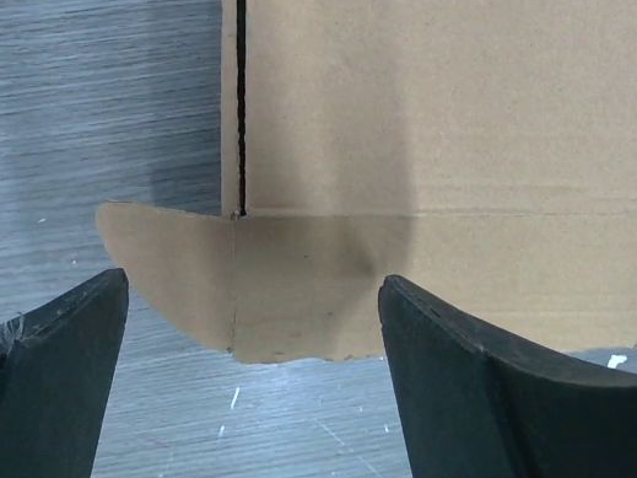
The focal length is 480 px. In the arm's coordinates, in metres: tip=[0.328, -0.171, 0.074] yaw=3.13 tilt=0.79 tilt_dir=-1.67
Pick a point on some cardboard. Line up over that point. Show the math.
Cardboard: at (447, 98)
Spot straight below the gripper: (248, 278)
Gap right in the picture ≈ 0.060 m
Gap up in the picture ≈ 0.057 m
Picture right, in the arm's axes = (cos(yaw), sin(yaw)) = (cos(3.13), sin(3.13)) = (-1.000, 0.012)
Picture up, in the arm's axes = (-sin(yaw), cos(yaw)) = (-0.012, -1.000)
Move = gap right · picture right + gap up · picture up = 0.060 · (-1.000, 0.012) + 0.057 · (-0.012, -1.000) = (-0.061, -0.056) m
Goal = tip + move = (0.328, -0.171) + (-0.061, -0.056) = (0.267, -0.227) m
Distance to move = √((-0.061)² + (-0.056)²) = 0.083 m
Lined up already (within 0.02 m)? 0.083 ≥ 0.02, so no
